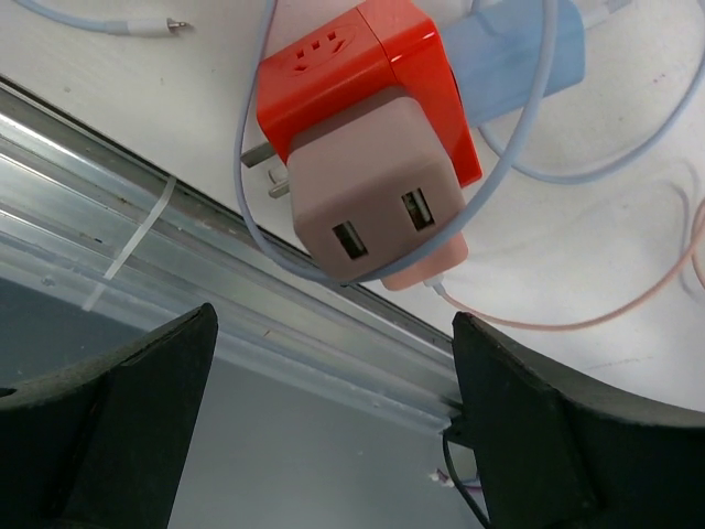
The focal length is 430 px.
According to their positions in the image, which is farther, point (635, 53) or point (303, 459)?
point (303, 459)

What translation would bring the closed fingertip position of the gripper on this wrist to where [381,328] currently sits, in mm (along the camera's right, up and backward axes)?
(27, -24, -143)

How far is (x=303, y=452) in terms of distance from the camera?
1.290 ft

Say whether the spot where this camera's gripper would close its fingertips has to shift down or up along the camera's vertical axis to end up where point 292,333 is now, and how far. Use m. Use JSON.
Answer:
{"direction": "down", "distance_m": 0.025}

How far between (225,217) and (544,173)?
16.8 cm

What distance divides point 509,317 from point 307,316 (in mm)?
143

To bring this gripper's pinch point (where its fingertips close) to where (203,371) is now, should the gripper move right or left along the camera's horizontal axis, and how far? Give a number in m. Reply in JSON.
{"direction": "left", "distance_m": 0.041}

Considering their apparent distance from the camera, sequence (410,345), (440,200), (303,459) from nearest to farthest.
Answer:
1. (440,200)
2. (410,345)
3. (303,459)

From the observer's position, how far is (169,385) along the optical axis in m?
0.111

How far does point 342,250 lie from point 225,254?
14.1 centimetres

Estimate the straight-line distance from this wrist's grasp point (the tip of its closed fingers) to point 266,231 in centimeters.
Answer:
9.7

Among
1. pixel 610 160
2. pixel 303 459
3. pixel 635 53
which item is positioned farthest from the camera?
pixel 303 459

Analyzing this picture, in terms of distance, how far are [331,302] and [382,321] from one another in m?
0.040

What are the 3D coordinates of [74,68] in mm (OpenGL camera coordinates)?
(-106, 76, -164)

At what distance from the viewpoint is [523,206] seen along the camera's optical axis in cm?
24.0

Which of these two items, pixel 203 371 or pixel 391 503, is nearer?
pixel 203 371

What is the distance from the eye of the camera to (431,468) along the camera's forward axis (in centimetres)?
45.4

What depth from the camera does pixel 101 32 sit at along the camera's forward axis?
0.158 meters

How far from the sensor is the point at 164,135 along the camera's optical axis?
0.611 ft

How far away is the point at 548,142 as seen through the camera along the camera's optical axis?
0.703 feet

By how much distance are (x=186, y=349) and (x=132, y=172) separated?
11.3 centimetres

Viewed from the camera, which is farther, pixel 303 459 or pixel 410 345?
pixel 303 459

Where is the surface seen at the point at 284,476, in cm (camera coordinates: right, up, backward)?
(-6.5, -20.6, -42.1)

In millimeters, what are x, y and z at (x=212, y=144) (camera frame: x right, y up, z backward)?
(-62, 55, -192)

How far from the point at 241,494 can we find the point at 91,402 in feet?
1.359

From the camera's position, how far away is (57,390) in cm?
7.7

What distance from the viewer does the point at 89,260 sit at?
0.724 feet
